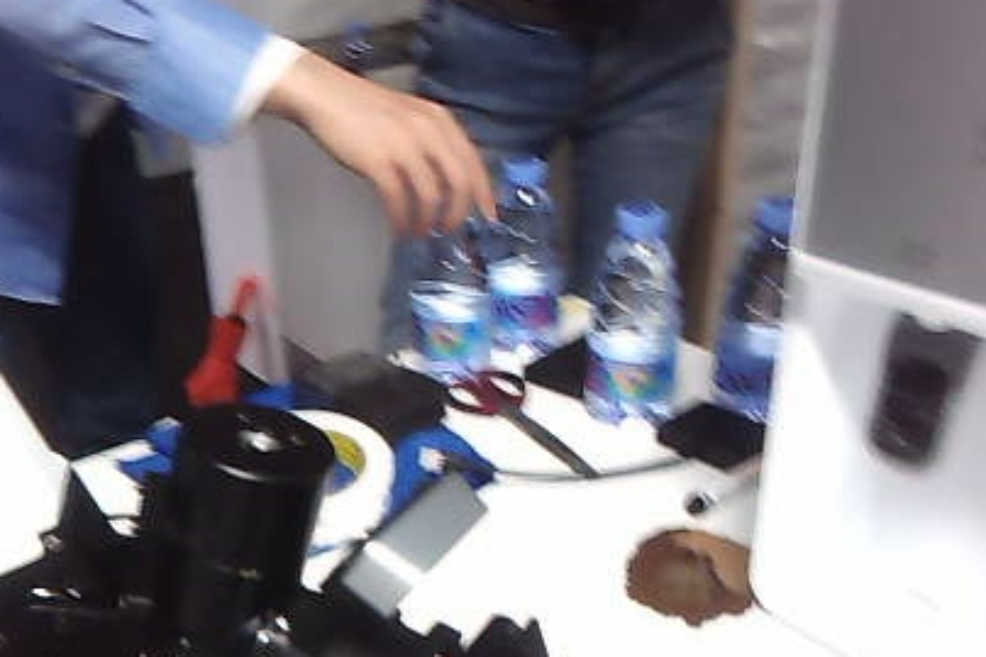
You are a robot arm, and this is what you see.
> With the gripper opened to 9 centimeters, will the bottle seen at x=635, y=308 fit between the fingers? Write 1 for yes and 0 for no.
1
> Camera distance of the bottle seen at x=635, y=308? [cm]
About 79.8 centimeters.
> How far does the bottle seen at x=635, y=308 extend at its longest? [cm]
About 15.7 centimeters.
